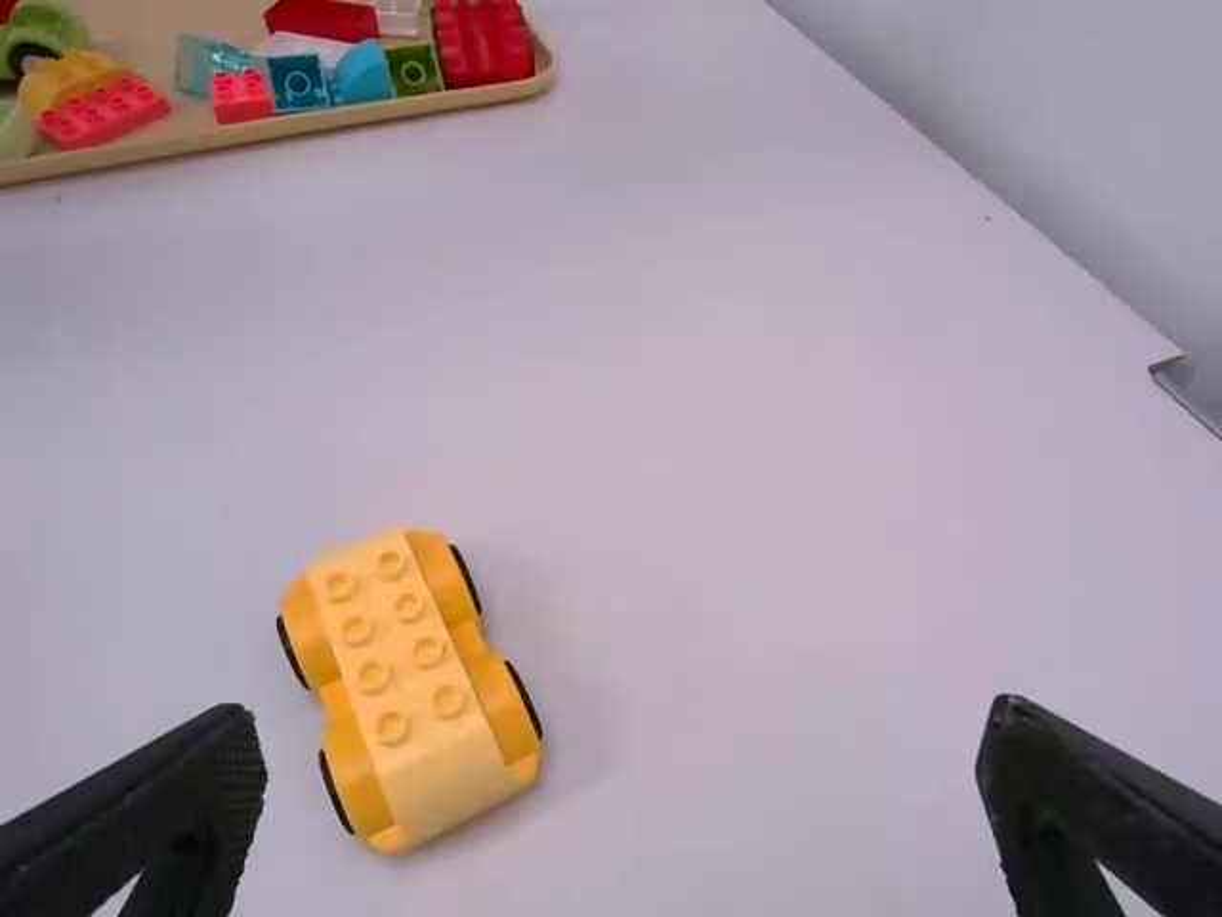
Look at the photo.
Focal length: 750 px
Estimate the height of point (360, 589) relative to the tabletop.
1.6 in
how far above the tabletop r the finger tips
5.9 in
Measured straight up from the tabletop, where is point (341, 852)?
0.0 in
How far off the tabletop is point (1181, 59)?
3.5 in
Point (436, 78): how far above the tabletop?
0.7 in
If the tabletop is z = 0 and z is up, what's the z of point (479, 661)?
1.3 in
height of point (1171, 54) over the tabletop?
3.5 in
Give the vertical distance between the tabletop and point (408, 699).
1.6 in
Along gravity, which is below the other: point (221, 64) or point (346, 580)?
point (221, 64)
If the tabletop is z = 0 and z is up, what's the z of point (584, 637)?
0.0 in
